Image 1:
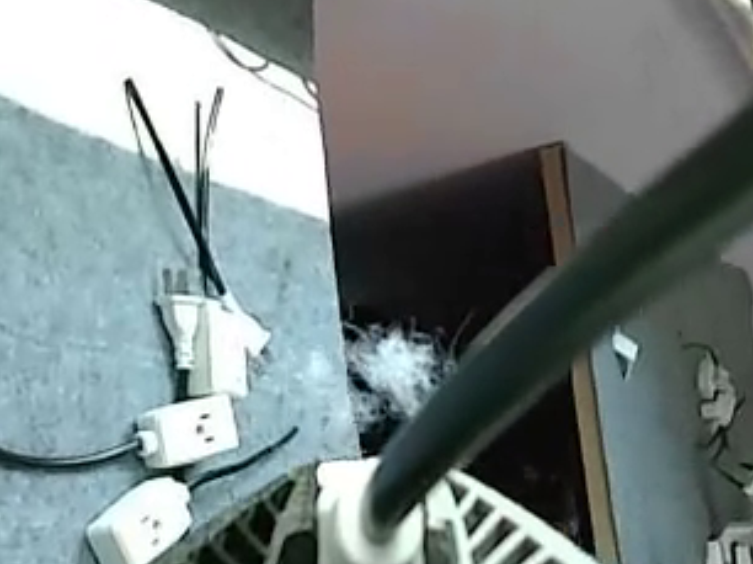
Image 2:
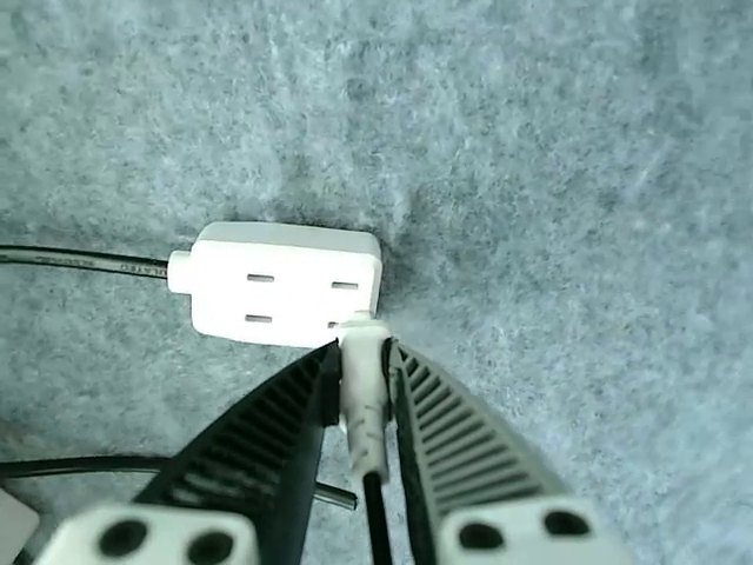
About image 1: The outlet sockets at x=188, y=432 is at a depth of 54 centimetres.
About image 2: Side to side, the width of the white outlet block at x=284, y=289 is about 3 centimetres.
